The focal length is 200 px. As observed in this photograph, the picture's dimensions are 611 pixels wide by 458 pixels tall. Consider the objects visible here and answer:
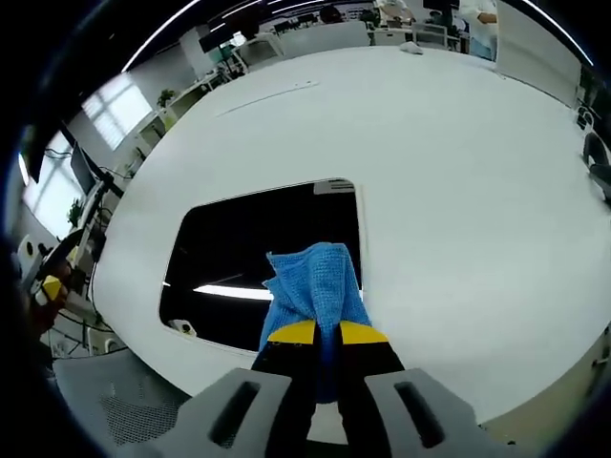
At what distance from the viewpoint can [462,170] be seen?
169mm

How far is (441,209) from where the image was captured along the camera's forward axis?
0.508 feet

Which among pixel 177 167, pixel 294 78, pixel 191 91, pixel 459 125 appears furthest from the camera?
pixel 191 91

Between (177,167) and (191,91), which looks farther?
(191,91)

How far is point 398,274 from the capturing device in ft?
0.458

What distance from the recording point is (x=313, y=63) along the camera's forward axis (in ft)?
1.789

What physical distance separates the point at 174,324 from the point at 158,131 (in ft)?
17.551

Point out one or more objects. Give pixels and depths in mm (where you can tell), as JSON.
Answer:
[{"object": "dark rectangular mirror", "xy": [248, 248]}, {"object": "blue cleaning cloth", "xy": [310, 281], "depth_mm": 110}, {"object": "big white table", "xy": [449, 162], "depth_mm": 178}]

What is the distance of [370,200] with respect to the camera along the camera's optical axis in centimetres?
17.7

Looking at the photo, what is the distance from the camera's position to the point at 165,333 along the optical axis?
0.158 meters

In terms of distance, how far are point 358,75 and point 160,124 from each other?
509.5cm

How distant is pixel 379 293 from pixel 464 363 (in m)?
0.090

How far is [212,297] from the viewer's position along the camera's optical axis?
16.4 cm

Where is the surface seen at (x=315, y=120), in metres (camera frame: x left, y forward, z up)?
(0.002, 0.278, 0.174)

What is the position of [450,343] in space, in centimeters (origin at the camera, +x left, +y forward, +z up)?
(-9.4, 10.2, -7.9)

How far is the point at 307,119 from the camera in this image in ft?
0.937

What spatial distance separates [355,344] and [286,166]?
0.685 ft

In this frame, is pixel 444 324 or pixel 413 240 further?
pixel 413 240
